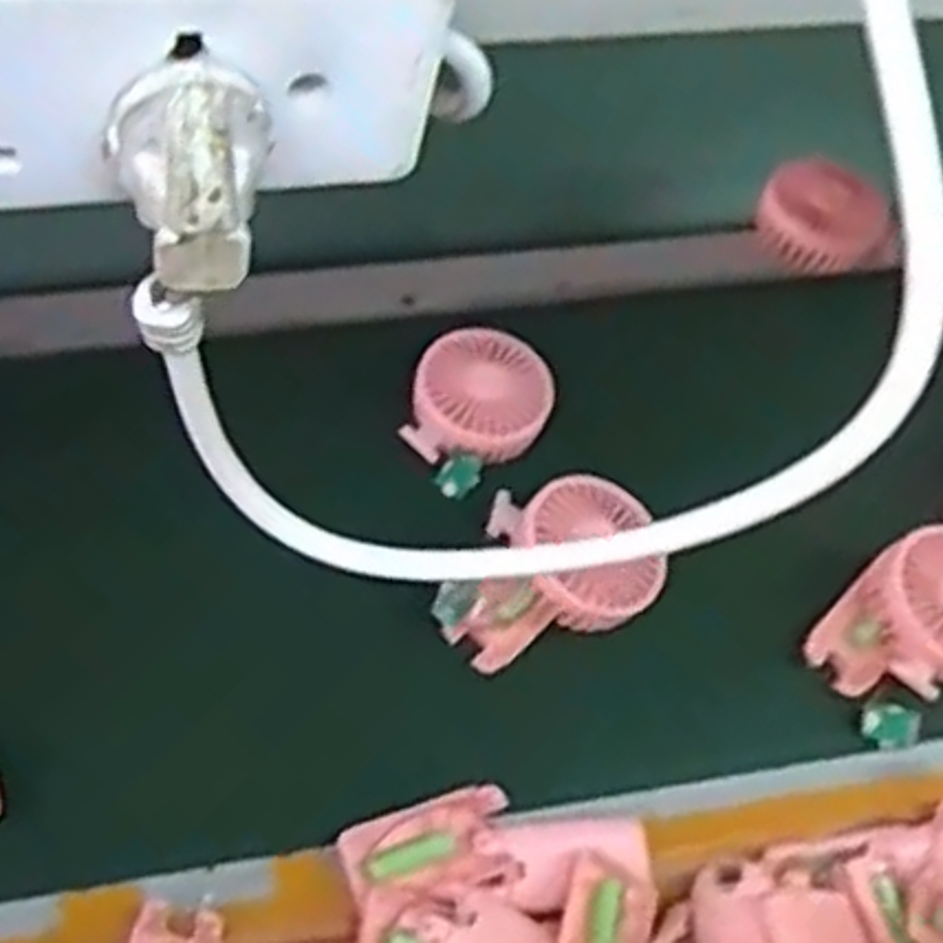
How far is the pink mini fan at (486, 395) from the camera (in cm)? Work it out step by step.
Edges: (411, 395), (556, 395)
Real size ~ 9.7 cm
Size in pixels = 556 - 411 = 145 px
Focal length ~ 1320 px
Distance = focal length * real size / size in pixels = 1320 * 9.7 / 145 = 88.3 cm
